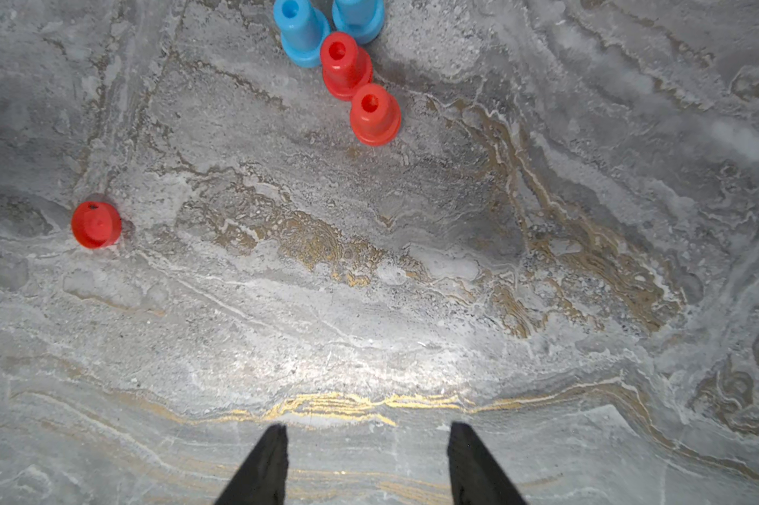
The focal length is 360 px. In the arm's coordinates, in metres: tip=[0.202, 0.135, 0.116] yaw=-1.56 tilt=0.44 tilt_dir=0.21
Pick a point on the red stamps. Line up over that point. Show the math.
Red stamps: at (374, 114)
Where the gripper would land: (391, 329)
Error right in the picture ≈ -0.006 m
Error up in the picture ≈ 0.101 m
Picture right, in the arm's axes = (cos(yaw), sin(yaw)) = (cos(-1.56), sin(-1.56)) = (0.011, -1.000)
Picture up, in the arm's axes = (-sin(yaw), cos(yaw)) = (1.000, 0.011)
Move = error right * picture right + error up * picture up = -0.006 * (0.011, -1.000) + 0.101 * (1.000, 0.011) = (0.101, 0.007) m
New position = tip + move = (0.202, 0.135) + (0.101, 0.007) = (0.303, 0.142) m
Distance to move = sqrt(0.101^2 + 0.007^2) = 0.101 m
Lined up already (within 0.02 m)? 0.101 >= 0.02, so no
